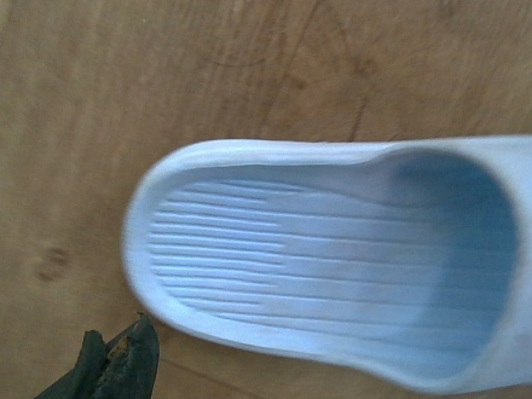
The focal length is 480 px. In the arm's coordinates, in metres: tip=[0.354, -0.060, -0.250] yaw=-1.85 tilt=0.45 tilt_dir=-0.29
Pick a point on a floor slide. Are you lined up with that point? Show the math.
Floor slide: at (331, 256)
Going straight down, the gripper lands at: (325, 269)
Error right in the picture: about 0.003 m
Error up in the picture: about 0.005 m
Picture right, in the arm's axes = (cos(yaw), sin(yaw)) = (cos(-1.85), sin(-1.85)) = (-0.276, -0.961)
Picture up, in the arm's axes = (-sin(yaw), cos(yaw)) = (0.961, -0.276)
Move = error right * picture right + error up * picture up = 0.003 * (-0.276, -0.961) + 0.005 * (0.961, -0.276) = (0.004, -0.004) m
New position = tip + move = (0.354, -0.060) + (0.004, -0.004) = (0.358, -0.064) m
Distance to move = sqrt(0.004^2 + (-0.004)^2) = 0.006 m
Lined up (within 0.02 m)? 0.006 < 0.02, so yes
